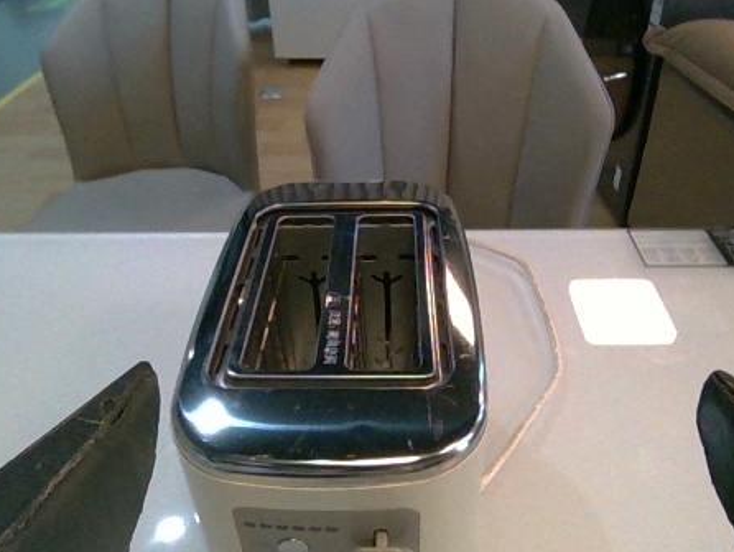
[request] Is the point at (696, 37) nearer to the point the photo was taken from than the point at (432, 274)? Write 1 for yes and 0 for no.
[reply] 0
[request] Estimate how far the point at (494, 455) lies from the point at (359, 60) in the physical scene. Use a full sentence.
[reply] The straight-line distance between the point at (359, 60) and the point at (494, 455) is 74.7cm.
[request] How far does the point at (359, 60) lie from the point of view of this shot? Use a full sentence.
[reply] The point at (359, 60) is at a depth of 105.6cm.
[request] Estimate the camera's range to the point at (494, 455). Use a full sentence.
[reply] The point at (494, 455) lies at roughly 50.2cm from the camera.
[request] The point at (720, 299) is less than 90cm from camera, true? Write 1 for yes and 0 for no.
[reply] 1
